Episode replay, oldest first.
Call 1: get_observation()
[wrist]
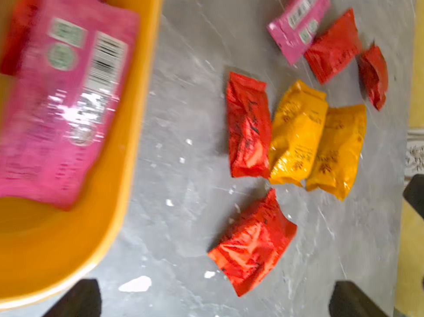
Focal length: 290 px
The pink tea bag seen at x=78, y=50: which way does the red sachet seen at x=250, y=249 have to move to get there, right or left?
Left.
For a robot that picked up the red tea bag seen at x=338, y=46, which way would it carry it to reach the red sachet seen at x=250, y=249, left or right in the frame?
Left.
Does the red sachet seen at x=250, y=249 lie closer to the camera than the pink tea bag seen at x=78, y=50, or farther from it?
Farther.
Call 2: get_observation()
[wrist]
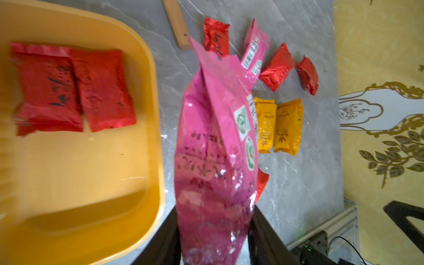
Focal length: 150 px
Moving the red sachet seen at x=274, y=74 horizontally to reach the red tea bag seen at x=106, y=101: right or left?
Left.
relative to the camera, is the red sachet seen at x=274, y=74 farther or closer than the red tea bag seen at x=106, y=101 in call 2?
Farther.
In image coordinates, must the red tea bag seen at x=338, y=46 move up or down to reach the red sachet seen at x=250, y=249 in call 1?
Down.
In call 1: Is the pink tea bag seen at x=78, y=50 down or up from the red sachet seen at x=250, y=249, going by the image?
Up.
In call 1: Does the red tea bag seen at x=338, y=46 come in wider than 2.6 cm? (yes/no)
Yes.
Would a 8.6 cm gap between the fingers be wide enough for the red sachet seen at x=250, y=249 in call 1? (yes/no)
Yes.
